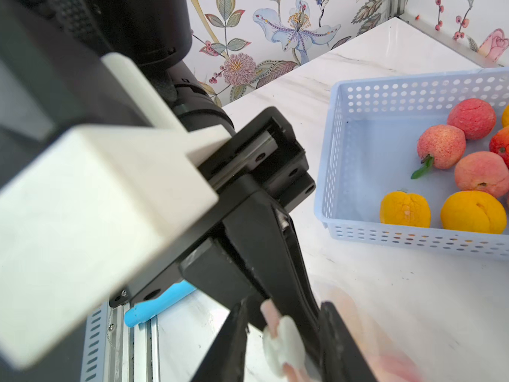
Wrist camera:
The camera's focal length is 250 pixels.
If the gripper moved left, as seen from its wrist camera, would that carry it toward the yellow fruit at (472, 212)? Answer: no
If I poke the basket at (383, 112) on its right side, will it slide toward the centre of the photo? Answer: yes
